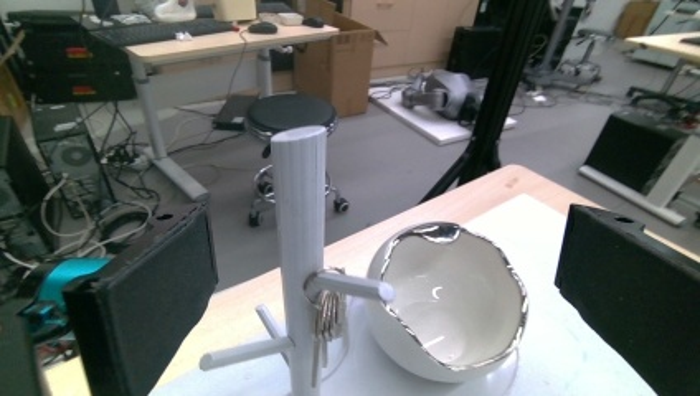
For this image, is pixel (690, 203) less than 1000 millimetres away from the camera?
Nope.
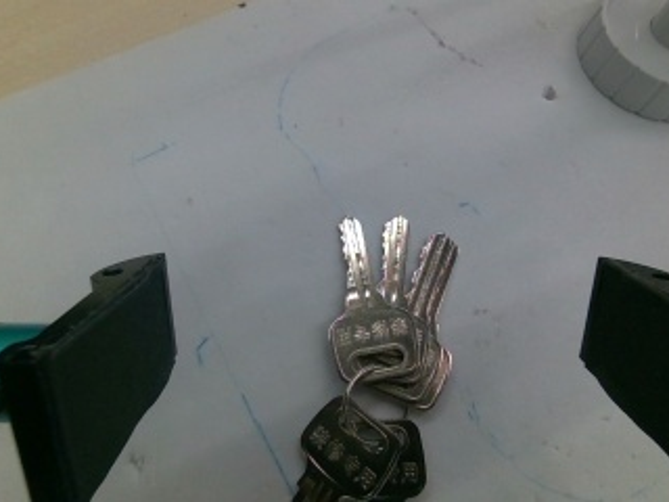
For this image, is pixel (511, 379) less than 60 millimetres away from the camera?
Nope.
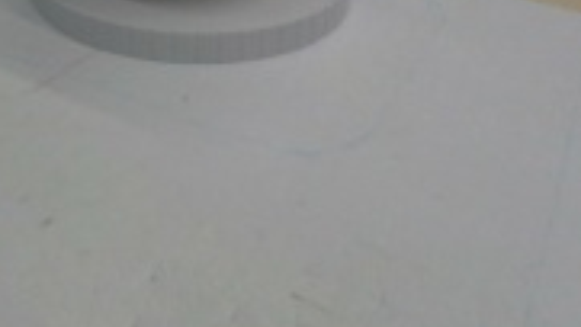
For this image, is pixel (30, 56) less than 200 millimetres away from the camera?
Nope.
